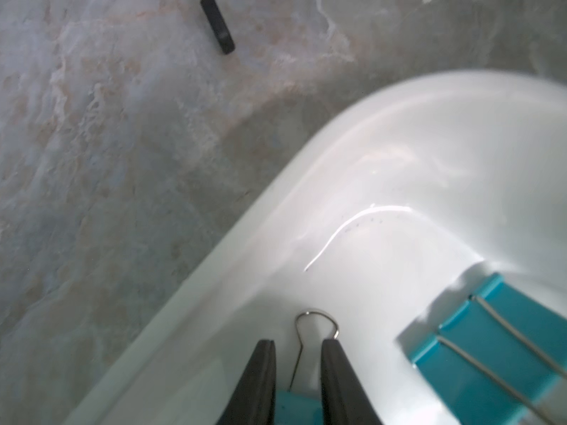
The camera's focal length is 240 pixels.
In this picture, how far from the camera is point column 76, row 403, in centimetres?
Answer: Looks like 11.9 cm.
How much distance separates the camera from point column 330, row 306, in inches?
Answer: I'd estimate 4.1 in.
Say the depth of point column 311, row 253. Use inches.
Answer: About 4.2 in from the camera.
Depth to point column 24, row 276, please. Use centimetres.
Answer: Approximately 13.3 cm.
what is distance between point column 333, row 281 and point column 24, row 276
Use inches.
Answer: Looks like 6.3 in.
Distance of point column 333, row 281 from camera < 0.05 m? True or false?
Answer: False
